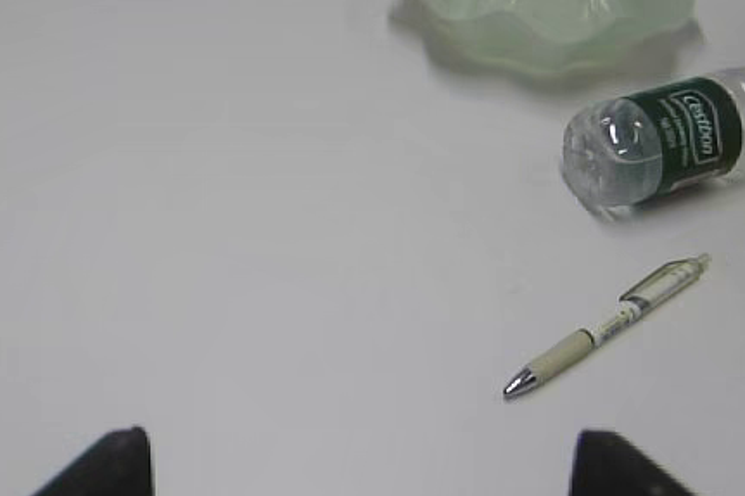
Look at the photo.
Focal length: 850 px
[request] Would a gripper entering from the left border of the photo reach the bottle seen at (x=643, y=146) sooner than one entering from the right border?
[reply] No.
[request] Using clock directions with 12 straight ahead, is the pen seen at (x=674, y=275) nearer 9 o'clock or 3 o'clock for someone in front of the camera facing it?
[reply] 9 o'clock.
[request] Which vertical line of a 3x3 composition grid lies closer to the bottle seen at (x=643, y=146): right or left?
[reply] Right.
